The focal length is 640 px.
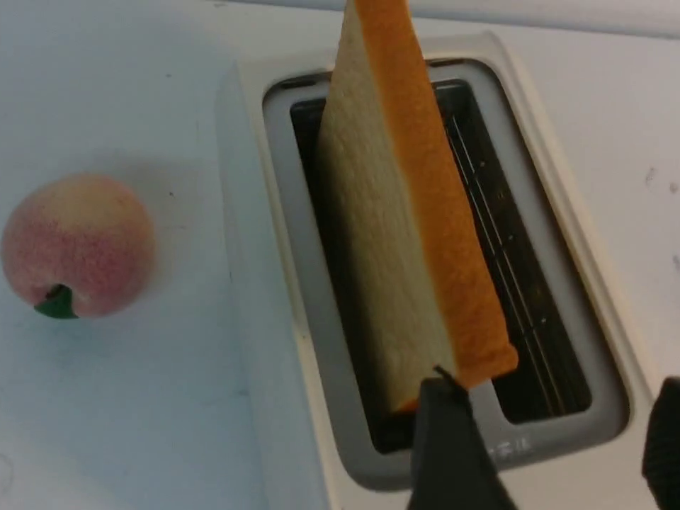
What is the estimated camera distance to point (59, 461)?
33.1 centimetres

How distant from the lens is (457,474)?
87mm

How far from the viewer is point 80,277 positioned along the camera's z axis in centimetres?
31.5

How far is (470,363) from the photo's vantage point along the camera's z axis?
153 millimetres

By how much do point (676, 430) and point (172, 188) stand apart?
349 mm

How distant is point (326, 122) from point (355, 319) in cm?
7.5

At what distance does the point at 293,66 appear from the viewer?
0.253 m

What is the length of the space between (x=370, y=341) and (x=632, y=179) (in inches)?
12.10

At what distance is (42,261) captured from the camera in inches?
12.21

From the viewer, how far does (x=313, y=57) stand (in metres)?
0.257

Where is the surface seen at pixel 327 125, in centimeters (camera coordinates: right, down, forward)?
(-0.5, -4.8, 23.9)

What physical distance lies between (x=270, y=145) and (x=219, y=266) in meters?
0.168

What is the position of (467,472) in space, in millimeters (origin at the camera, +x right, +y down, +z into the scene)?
(17, 30, 88)

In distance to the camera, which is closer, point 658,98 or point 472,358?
point 472,358

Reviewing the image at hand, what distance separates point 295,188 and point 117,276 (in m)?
0.143

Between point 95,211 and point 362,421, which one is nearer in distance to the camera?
point 362,421

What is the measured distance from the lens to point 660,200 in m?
0.442

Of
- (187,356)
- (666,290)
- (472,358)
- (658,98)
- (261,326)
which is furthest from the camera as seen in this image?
(658,98)

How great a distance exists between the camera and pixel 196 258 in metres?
0.389

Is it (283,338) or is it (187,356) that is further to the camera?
(187,356)

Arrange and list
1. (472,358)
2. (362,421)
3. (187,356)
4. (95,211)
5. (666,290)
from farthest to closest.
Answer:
(666,290) > (187,356) > (95,211) > (362,421) > (472,358)

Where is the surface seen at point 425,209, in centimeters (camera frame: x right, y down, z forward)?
(2.2, -1.2, 16.5)

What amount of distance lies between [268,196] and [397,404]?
0.270ft
